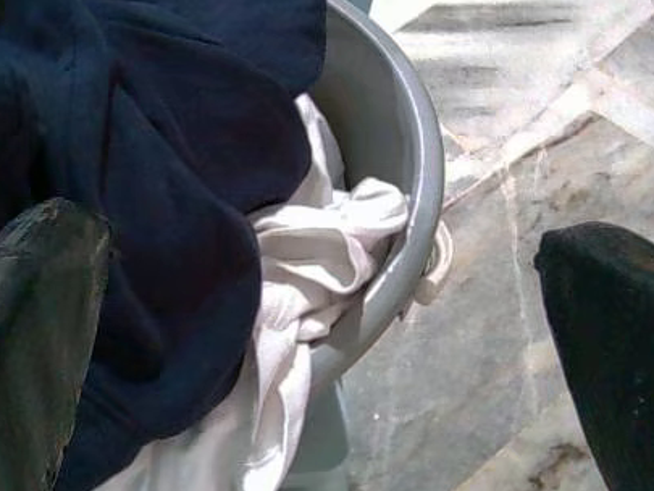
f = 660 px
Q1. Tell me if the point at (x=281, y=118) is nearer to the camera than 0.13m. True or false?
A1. false

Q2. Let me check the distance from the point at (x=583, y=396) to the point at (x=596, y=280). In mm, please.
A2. 17

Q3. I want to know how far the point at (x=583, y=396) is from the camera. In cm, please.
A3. 9.3

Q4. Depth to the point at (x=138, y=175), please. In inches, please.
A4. 8.9

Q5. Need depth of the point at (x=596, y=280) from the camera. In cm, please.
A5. 8.8

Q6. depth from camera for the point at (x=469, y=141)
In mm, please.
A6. 1110

